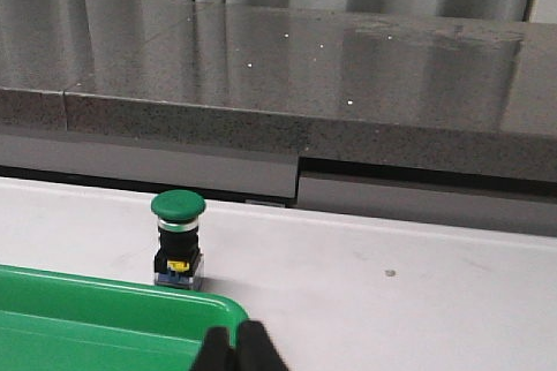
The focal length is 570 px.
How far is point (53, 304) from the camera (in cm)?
39.5
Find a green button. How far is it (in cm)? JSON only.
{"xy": [178, 205], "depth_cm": 39.0}
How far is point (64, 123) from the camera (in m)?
0.544
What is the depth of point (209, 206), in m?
0.551
